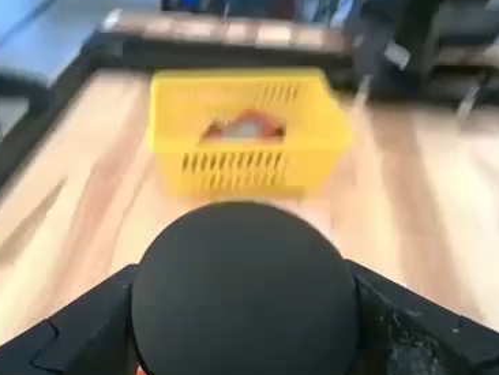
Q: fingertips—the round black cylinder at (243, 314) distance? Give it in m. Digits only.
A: 0.025
